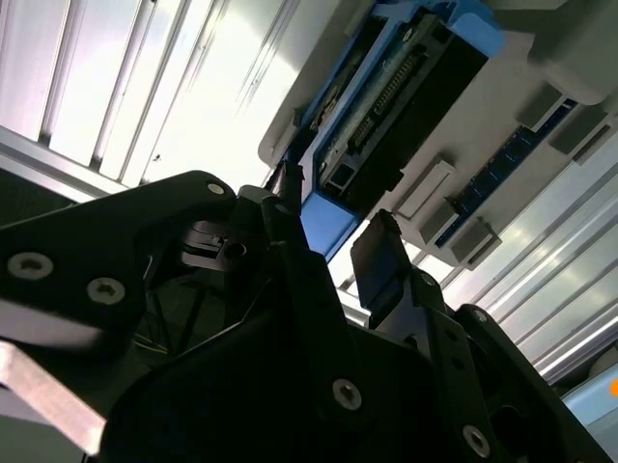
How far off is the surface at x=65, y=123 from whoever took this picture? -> Around 11.3 in.
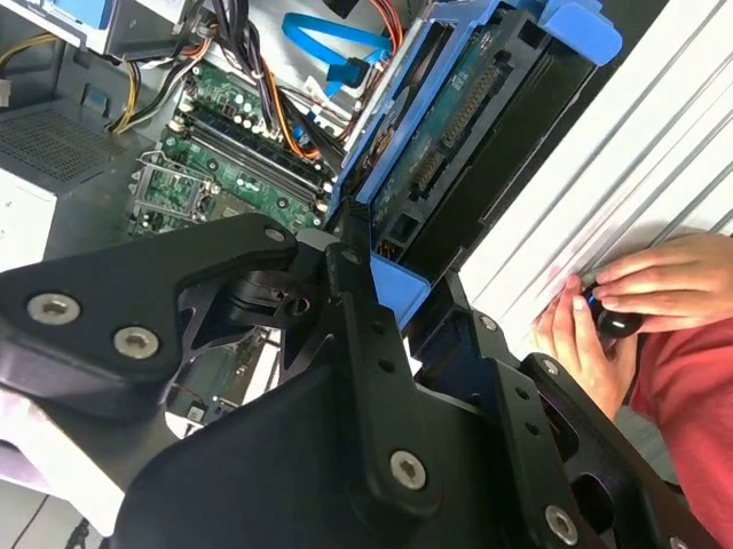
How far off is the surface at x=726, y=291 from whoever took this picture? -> Around 16.3 in.
